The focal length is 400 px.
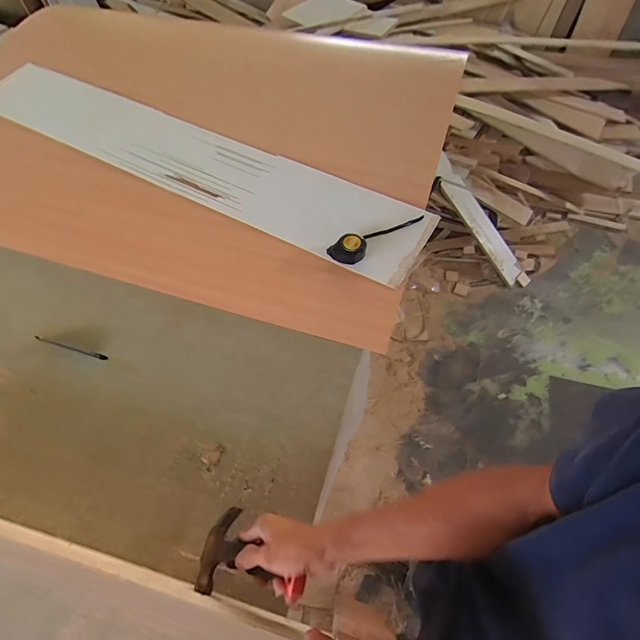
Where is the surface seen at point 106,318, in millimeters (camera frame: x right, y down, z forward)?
(-403, -2, 760)

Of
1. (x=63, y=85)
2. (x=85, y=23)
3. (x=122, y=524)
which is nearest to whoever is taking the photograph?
(x=122, y=524)

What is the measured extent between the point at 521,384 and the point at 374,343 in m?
0.964

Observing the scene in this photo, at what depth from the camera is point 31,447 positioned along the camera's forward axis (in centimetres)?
66.1

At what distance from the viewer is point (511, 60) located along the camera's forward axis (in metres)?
1.756

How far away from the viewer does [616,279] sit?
1.575m

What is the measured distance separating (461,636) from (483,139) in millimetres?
1589

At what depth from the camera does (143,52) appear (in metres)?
1.396

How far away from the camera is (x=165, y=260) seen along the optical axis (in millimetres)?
819

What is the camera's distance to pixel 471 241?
1716 millimetres

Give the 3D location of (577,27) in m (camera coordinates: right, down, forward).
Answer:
(0.869, -0.988, 1.359)

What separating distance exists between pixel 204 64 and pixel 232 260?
2.899 ft

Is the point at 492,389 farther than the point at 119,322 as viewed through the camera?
Yes

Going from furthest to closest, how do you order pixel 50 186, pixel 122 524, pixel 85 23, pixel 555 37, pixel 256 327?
pixel 555 37, pixel 85 23, pixel 50 186, pixel 256 327, pixel 122 524

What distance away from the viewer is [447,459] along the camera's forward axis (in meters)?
1.357

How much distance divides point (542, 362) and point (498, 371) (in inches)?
6.45

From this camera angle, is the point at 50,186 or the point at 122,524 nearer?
the point at 122,524

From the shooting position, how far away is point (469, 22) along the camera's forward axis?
161.9 cm

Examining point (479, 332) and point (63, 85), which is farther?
point (479, 332)

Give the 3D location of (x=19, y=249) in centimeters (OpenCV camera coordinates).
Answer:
(-64.6, -15.1, 86.6)

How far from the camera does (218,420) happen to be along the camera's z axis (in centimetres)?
67.1

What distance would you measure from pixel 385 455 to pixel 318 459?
0.780m

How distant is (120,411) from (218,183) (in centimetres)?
54.1
